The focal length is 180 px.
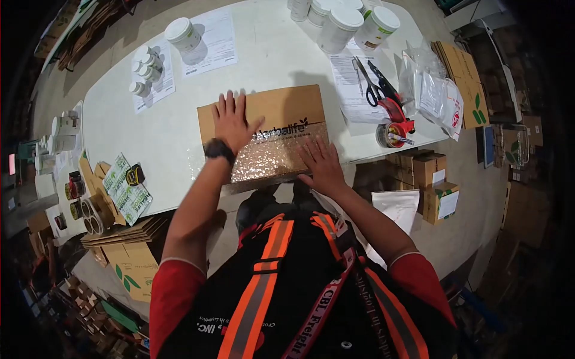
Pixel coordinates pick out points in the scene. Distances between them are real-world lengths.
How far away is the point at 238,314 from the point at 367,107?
0.668 meters

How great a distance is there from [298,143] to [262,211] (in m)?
0.273

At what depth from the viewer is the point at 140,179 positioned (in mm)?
546

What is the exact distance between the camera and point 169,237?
0.915ft

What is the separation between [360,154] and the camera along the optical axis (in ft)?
1.927

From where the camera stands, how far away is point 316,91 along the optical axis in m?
0.434

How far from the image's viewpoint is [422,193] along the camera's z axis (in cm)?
94.6

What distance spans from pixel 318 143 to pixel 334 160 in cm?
6.0

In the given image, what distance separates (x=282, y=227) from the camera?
0.334 meters

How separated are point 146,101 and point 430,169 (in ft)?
5.033

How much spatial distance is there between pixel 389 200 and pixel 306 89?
0.770m

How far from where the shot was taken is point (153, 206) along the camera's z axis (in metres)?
0.589

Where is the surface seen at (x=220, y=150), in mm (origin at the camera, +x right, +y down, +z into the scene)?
(-133, -66, 369)

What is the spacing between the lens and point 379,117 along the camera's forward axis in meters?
0.570

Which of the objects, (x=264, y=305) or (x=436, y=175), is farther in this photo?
(x=436, y=175)

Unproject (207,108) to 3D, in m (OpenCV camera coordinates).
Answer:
(-0.199, -0.190, 0.422)

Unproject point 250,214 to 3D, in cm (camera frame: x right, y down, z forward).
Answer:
(-11.2, 11.3, 61.8)

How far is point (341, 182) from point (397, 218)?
0.684m

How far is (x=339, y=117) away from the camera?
56.6 cm
